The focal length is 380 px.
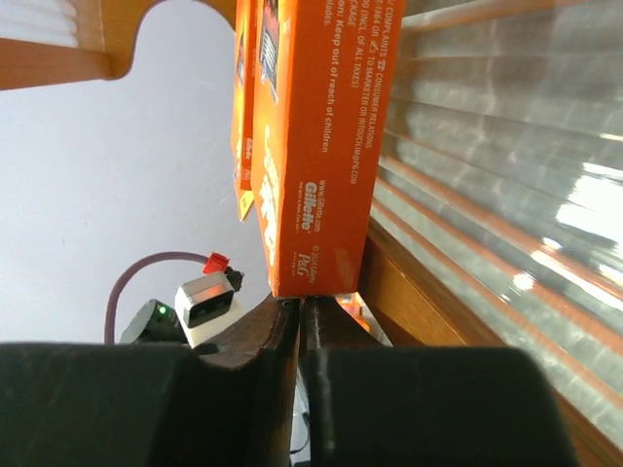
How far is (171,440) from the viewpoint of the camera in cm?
3.0

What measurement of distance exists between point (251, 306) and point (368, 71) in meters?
0.75

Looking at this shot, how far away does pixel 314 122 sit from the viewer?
91mm

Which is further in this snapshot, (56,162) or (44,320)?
(44,320)

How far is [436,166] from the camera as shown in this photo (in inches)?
13.90

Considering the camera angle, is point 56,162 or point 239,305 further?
point 56,162

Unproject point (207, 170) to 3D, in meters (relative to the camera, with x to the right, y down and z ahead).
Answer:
(-0.210, -0.115, 0.722)

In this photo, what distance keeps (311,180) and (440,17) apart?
0.33m

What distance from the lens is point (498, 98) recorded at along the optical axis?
277 millimetres

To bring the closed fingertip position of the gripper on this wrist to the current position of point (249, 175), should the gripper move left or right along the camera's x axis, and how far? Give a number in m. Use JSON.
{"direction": "left", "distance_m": 0.039}

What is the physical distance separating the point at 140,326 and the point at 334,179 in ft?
1.16

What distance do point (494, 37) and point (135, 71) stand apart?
23.64 inches

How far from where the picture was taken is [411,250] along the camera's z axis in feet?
1.29

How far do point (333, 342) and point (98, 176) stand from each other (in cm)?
72.7

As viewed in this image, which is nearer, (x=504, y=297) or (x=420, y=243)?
(x=504, y=297)

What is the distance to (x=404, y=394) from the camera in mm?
31

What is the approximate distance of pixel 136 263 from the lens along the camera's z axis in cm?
72.4

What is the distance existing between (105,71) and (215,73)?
1.332ft

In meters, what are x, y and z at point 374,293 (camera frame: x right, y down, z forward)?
(0.016, 0.018, 0.112)

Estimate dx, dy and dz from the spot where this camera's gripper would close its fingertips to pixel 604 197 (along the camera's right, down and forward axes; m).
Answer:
(0.158, -0.037, 0.053)

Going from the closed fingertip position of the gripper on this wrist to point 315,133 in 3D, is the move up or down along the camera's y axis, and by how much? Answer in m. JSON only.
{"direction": "up", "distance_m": 0.042}

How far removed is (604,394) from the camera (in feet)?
0.66

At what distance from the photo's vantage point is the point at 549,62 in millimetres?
236

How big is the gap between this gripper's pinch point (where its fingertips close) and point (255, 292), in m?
0.67

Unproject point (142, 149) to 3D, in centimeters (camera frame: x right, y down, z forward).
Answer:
(-31.8, -14.8, 68.6)

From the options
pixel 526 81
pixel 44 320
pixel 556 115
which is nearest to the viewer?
pixel 556 115

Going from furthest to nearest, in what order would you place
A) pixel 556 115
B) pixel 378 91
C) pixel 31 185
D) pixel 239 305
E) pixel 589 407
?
pixel 31 185, pixel 239 305, pixel 556 115, pixel 589 407, pixel 378 91
